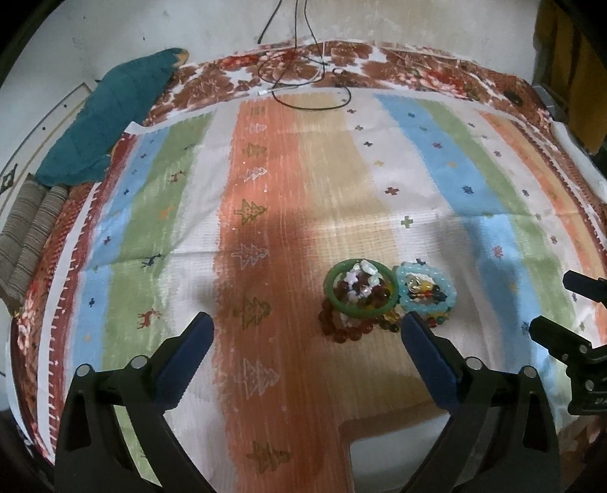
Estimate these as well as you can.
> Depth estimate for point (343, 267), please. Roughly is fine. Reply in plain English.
In this image, the depth of point (343, 267) is roughly 10 in.
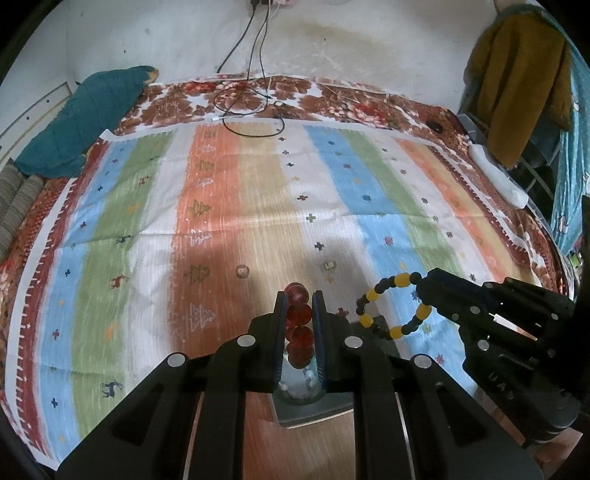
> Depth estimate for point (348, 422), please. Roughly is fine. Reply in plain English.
In this image, the depth of point (348, 422) is roughly 8 in.
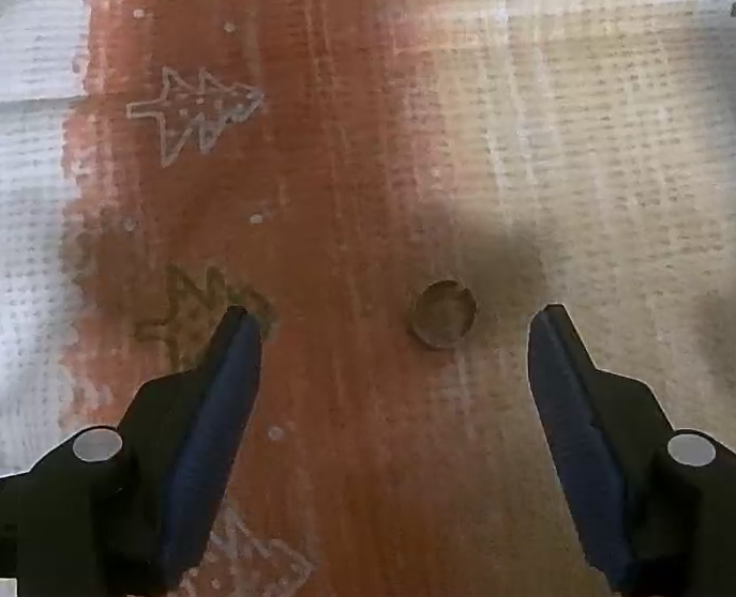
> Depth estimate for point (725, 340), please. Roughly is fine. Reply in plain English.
In this image, the depth of point (725, 340) is roughly 7 in.
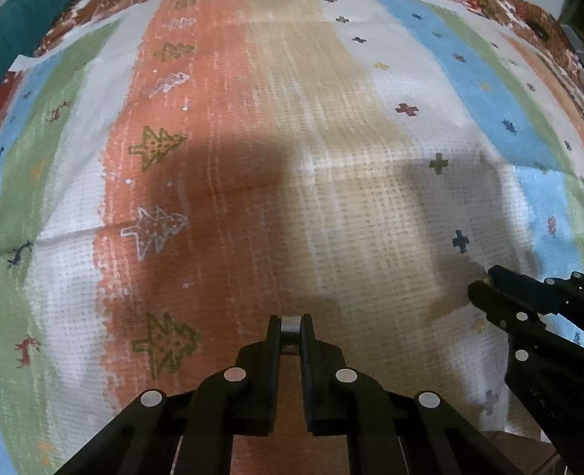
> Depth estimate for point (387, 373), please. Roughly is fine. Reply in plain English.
In this image, the depth of point (387, 373) is roughly 5 in.
